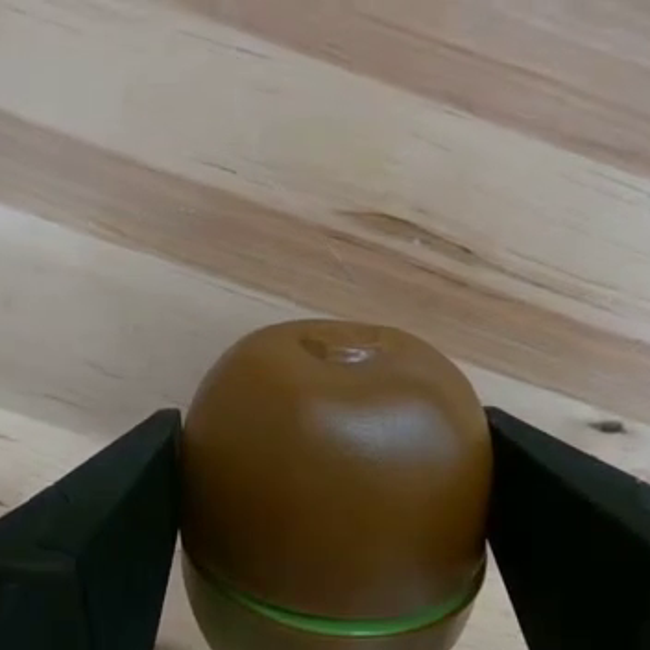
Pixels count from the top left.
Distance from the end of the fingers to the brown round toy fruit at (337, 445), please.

Looks like 3.1 cm.

